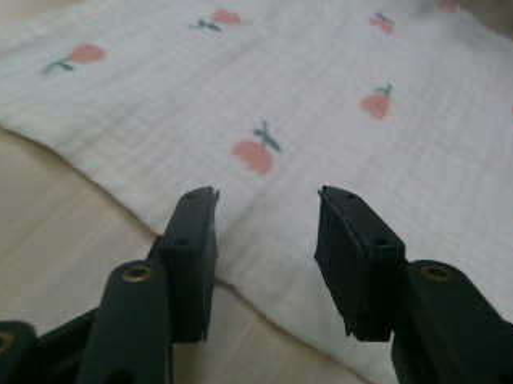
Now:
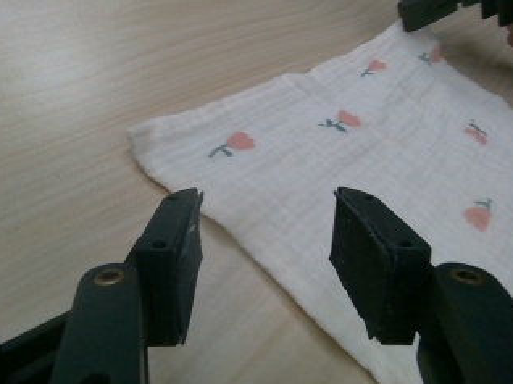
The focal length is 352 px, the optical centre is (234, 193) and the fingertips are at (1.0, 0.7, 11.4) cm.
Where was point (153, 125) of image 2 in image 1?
out of view
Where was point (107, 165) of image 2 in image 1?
out of view
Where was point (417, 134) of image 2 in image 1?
[312, 28]
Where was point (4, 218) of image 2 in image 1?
out of view
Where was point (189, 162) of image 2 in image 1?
[14, 81]
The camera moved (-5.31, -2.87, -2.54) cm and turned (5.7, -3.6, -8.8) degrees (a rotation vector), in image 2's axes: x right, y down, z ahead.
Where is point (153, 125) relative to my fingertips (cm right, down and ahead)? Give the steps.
In image 1: out of view, so can't triangulate
Depth by eye ≈ 19.0 cm
Right of the camera = (x − centre x) × depth ÷ focal length = (153 − 234) × 19.0 ÷ 352 = -4.4 cm
Down from the camera = (y − centre y) × depth ÷ focal length = (125 − 193) × 19.0 ÷ 352 = -3.7 cm
Offset = (right, down, depth) − fingertips = (-4.4, -3.7, 19.0) − (1.0, 0.7, 11.4) = (-5.4, -4.4, 7.6) cm
Between the fingers? no
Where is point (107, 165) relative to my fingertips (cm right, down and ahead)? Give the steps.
In image 1: out of view, so can't triangulate
Depth by eye ≈ 17.1 cm
Right of the camera = (x − centre x) × depth ÷ focal length = (107 − 234) × 17.1 ÷ 352 = -6.2 cm
Down from the camera = (y − centre y) × depth ÷ focal length = (165 − 193) × 17.1 ÷ 352 = -1.4 cm
Offset = (right, down, depth) − fingertips = (-6.2, -1.4, 17.1) − (1.0, 0.7, 11.4) = (-7.2, -2.1, 5.7) cm
Between the fingers? no
